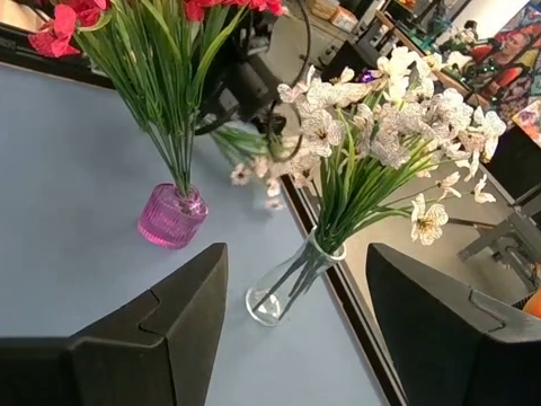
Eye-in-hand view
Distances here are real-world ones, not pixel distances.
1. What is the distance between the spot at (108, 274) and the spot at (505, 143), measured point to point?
485.5 centimetres
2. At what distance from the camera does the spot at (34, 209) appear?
40.0 centimetres
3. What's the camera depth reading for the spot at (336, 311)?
53.7 centimetres
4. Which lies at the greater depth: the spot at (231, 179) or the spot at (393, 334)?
the spot at (231, 179)
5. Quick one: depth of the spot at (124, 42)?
27.8 centimetres
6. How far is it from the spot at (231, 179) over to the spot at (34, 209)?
29.0 centimetres
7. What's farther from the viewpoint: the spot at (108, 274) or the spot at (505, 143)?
the spot at (505, 143)
